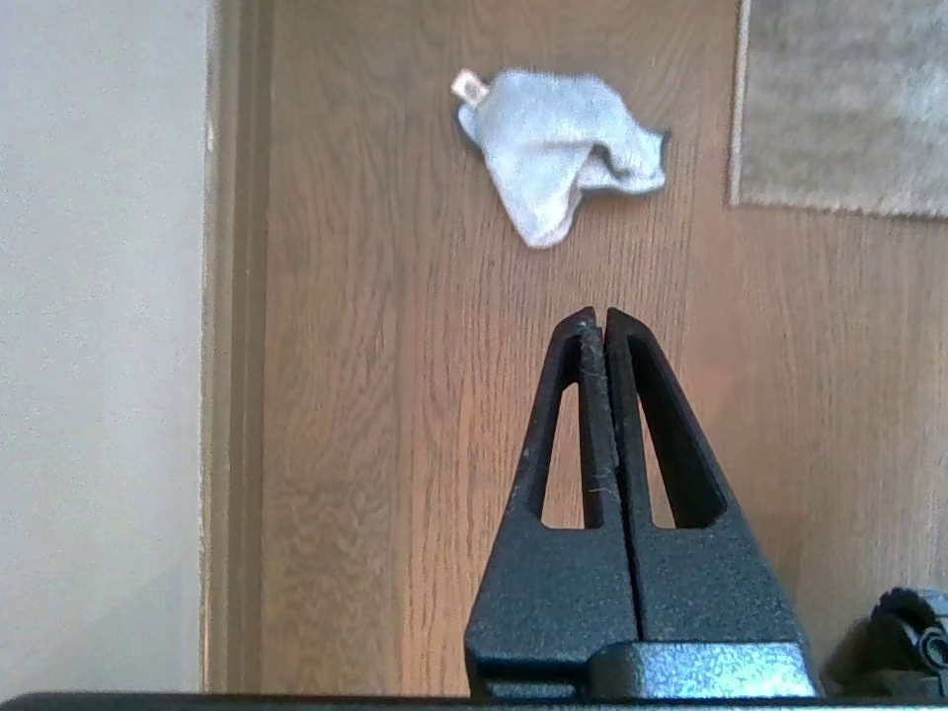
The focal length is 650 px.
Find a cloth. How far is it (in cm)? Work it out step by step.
Position in the image: (556, 149)
Endpoints: (486, 169), (620, 97)
Span in the image = sqrt((620 - 486)^2 + (169 - 97)^2) = 152 px
Physical span ≈ 12.0 cm
Distance from the camera = focal length * physical span / span in the image = 650 * 12.0 / 152 = 51.3 cm
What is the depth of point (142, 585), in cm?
44.8
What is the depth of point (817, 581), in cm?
59.7
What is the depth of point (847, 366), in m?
0.58
